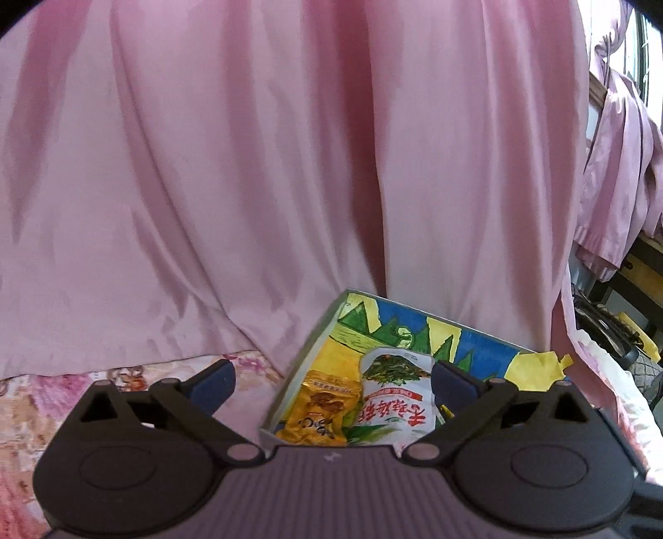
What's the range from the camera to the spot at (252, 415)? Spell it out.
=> twenty-eight centimetres
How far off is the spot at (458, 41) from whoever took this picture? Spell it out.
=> twenty-three centimetres
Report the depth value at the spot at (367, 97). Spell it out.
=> thirty-one centimetres
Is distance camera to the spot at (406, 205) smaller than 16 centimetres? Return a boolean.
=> false
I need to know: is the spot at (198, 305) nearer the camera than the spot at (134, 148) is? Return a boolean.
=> false
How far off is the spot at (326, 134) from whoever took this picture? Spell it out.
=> thirty-four centimetres
